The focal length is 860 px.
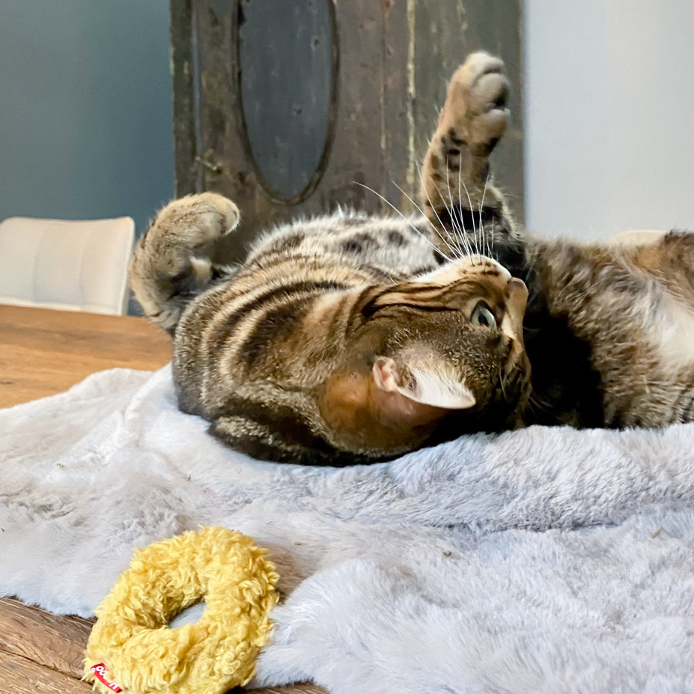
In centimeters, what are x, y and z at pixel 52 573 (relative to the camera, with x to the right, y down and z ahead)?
(-21, 16, 62)

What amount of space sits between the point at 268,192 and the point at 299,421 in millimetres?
2304

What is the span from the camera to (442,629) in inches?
19.0

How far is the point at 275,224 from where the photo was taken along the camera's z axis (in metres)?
2.96

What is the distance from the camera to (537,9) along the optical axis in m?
2.87

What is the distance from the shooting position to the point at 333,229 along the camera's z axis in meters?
1.26

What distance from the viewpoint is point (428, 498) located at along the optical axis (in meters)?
0.68

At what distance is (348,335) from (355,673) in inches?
14.9

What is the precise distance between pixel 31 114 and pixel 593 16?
6.94 ft

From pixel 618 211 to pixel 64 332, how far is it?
186cm

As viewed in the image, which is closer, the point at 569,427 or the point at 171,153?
the point at 569,427

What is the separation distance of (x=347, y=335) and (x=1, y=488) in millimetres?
372

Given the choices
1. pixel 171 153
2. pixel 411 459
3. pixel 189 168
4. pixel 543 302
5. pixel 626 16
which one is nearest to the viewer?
pixel 411 459

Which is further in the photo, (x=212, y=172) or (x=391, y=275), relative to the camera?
(x=212, y=172)

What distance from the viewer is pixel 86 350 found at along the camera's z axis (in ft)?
5.53

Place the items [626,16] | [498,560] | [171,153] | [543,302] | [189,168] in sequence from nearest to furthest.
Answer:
1. [498,560]
2. [543,302]
3. [626,16]
4. [189,168]
5. [171,153]

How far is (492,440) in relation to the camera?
2.31ft

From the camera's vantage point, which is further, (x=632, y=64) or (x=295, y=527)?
(x=632, y=64)

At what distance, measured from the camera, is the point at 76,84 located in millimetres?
3546

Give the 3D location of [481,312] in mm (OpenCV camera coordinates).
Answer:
(127, -33, 816)

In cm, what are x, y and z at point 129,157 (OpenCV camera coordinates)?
(-94, -82, 377)

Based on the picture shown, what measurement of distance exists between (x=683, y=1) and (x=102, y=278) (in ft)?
6.46

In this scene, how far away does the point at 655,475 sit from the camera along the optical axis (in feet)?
2.18
